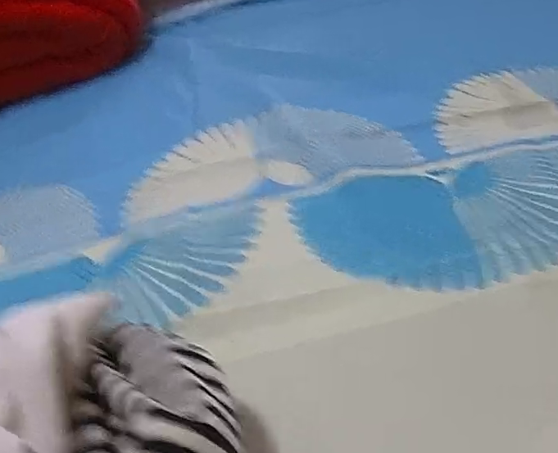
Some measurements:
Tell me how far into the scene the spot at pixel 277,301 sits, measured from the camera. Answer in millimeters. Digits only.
419
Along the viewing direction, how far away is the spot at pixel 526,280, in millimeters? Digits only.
385
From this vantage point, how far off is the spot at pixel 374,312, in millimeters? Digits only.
391
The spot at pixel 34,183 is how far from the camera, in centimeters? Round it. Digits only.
67
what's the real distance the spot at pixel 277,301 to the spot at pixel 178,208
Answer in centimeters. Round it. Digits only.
17
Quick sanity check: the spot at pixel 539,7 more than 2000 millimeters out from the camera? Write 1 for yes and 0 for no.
0
